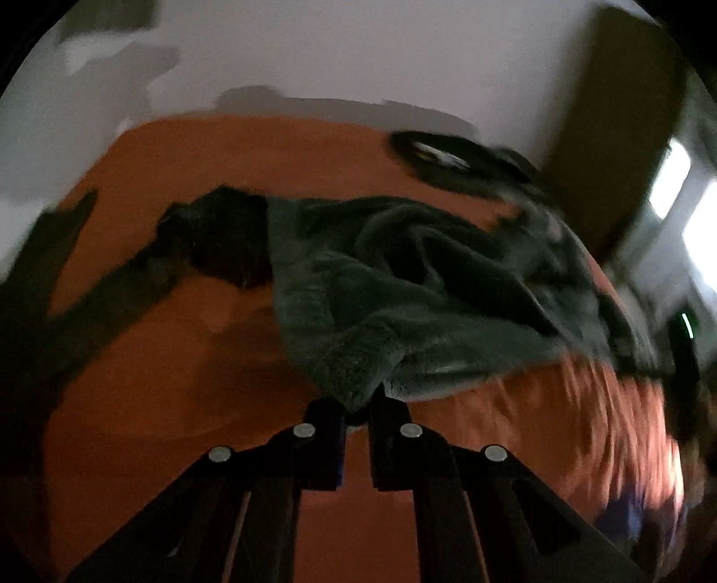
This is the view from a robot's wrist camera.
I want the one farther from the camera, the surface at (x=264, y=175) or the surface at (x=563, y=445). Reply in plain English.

Looks like the surface at (x=264, y=175).

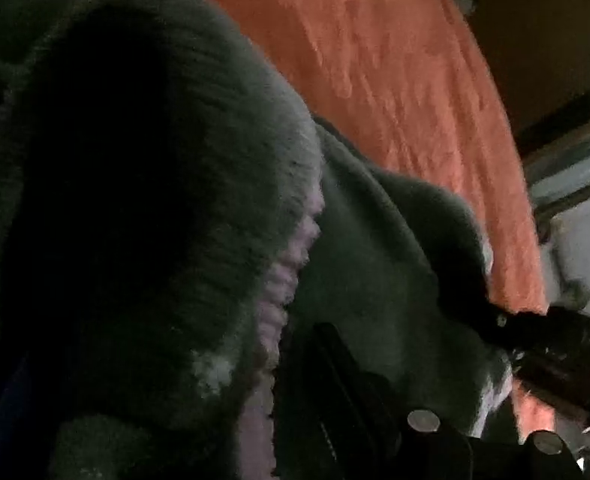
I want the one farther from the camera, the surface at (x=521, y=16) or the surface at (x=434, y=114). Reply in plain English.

Looks like the surface at (x=521, y=16).

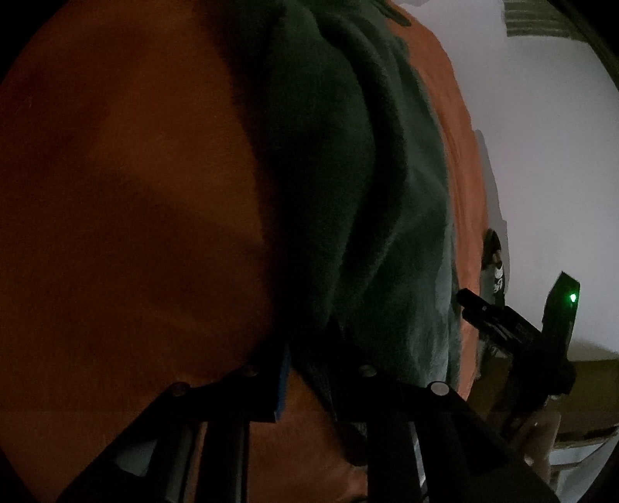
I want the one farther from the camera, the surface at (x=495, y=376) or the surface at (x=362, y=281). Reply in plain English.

Looks like the surface at (x=495, y=376).

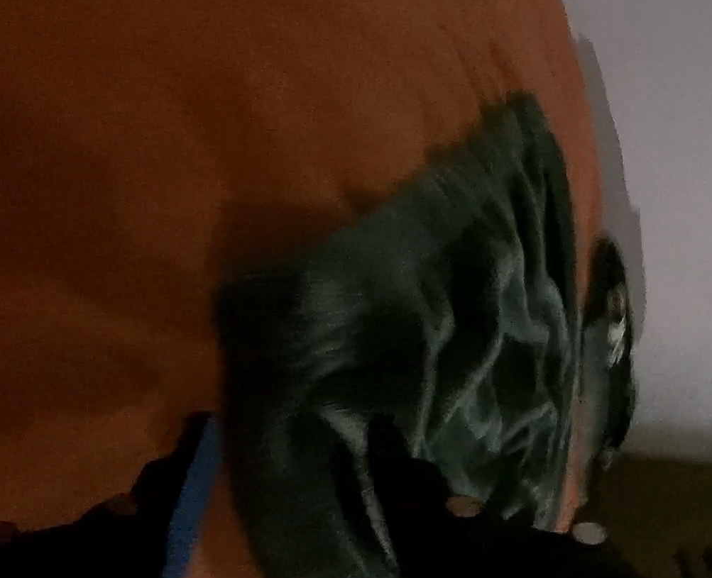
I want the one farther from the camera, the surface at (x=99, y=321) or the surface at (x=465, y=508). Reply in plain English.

Looks like the surface at (x=99, y=321).

